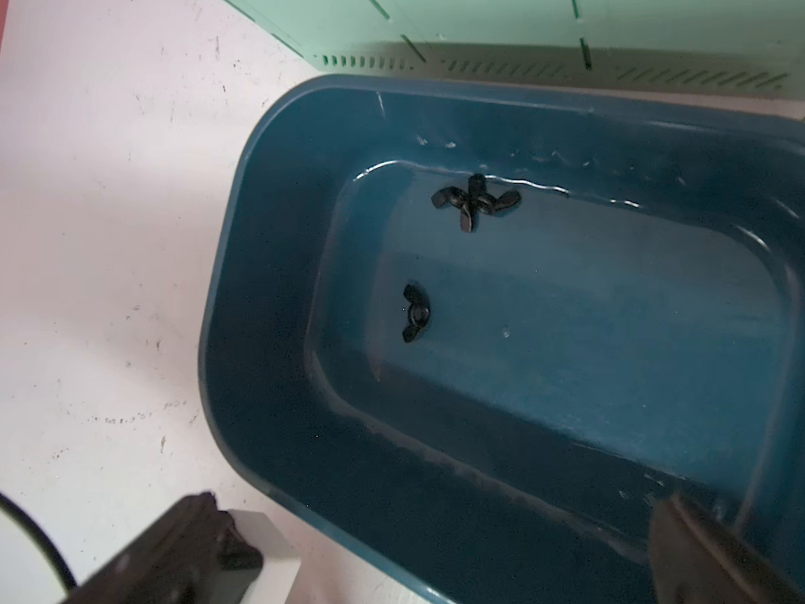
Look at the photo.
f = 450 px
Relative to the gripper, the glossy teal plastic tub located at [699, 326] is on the right.
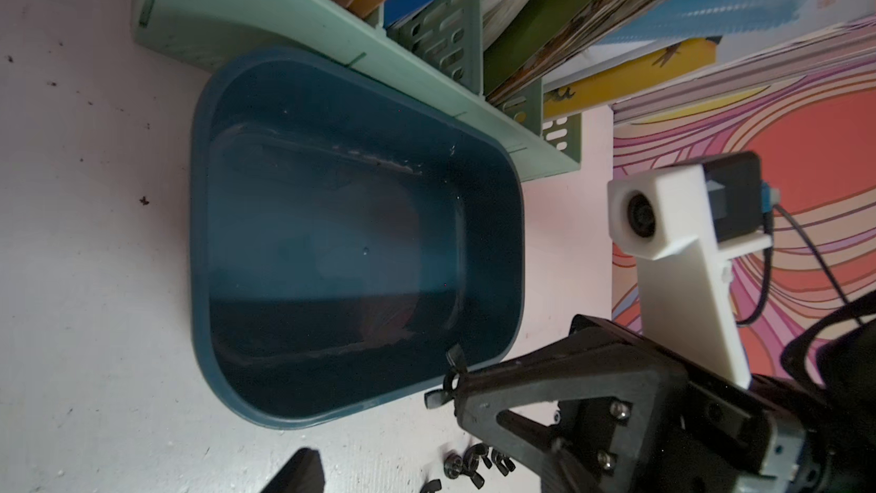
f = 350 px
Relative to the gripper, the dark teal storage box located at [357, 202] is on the left.
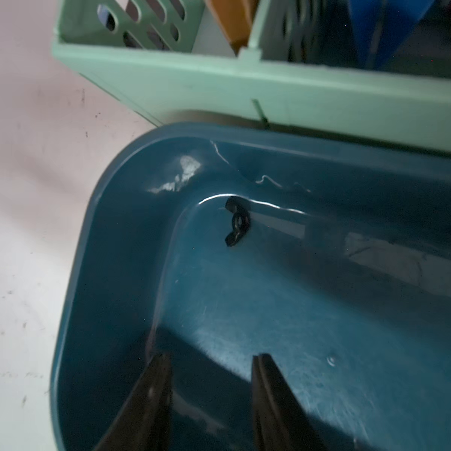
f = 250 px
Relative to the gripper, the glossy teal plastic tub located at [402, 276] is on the right.
